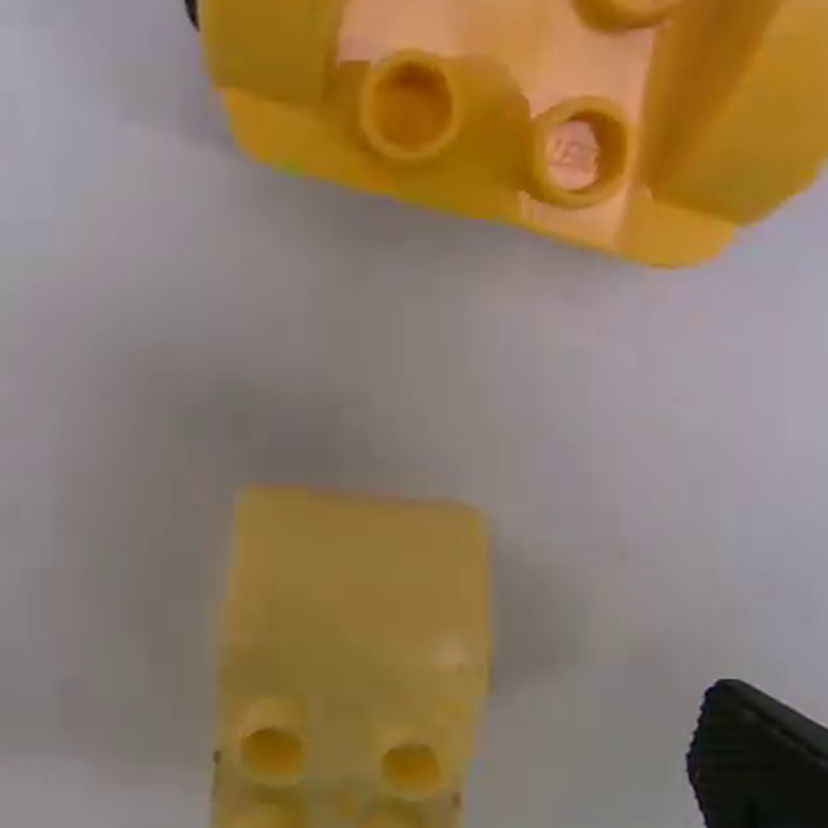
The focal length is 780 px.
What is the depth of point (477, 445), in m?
0.103
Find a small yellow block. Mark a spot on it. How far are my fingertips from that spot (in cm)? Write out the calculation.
Where the fingertips would meet: at (328, 729), depth ≈ 9.5 cm
Small yellow block: at (352, 682), depth ≈ 8.5 cm
Ahead = object depth − fingertip depth = 8.5 − 9.5 = -1.0 cm
Right of the fingertips ≈ 0.3 cm
Down from the fingertips ≈ -0.9 cm
Distance = √(ahead² + right² + down²) = √((-1.0)² + 0.3² + (-0.9)²) = 1.4 cm
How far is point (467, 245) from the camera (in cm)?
9.5
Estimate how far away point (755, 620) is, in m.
0.110
